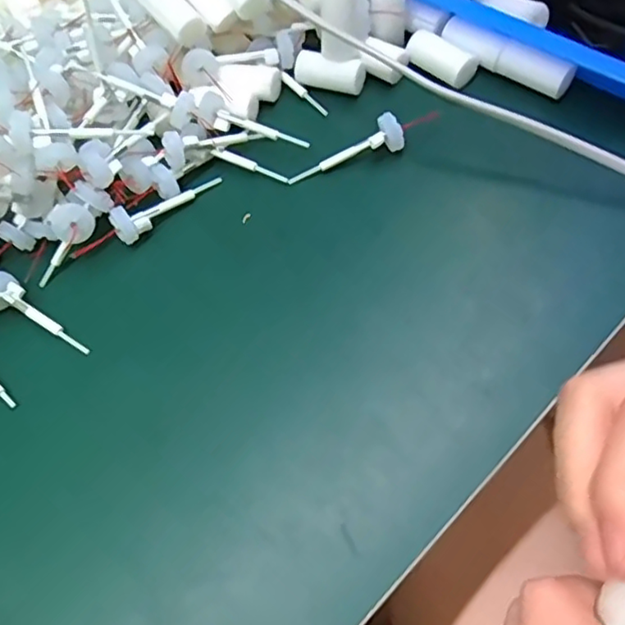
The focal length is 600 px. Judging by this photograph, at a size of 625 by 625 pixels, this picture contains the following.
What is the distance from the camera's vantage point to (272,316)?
0.303 meters

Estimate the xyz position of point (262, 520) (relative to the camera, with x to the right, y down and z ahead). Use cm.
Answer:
(-2.2, 9.0, 26.1)

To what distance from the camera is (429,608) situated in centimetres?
41.3

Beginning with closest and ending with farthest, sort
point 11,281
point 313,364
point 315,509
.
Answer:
point 315,509 < point 313,364 < point 11,281

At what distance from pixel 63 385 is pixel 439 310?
191 mm

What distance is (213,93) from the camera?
35.1 centimetres

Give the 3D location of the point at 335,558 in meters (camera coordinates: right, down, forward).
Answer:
(0.010, 0.103, 0.251)

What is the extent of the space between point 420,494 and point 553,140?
191 millimetres

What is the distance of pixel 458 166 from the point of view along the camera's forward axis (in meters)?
0.337

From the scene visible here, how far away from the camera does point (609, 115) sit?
1.141 ft

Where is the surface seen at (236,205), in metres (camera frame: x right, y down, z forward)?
(-0.043, -0.060, 0.339)

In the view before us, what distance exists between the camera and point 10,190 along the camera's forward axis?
1.010 ft

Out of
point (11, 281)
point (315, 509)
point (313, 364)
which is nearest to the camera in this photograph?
point (315, 509)

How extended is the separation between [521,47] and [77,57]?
251 millimetres

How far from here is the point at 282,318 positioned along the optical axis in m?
0.302

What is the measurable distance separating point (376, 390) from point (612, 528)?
140 millimetres

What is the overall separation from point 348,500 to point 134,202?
206 mm

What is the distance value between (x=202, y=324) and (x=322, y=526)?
11.7 cm

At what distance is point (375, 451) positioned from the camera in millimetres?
267

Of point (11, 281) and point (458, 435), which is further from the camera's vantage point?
point (11, 281)

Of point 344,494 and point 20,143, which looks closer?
point 344,494

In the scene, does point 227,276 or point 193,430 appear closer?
point 193,430

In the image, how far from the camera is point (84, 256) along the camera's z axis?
12.93 inches
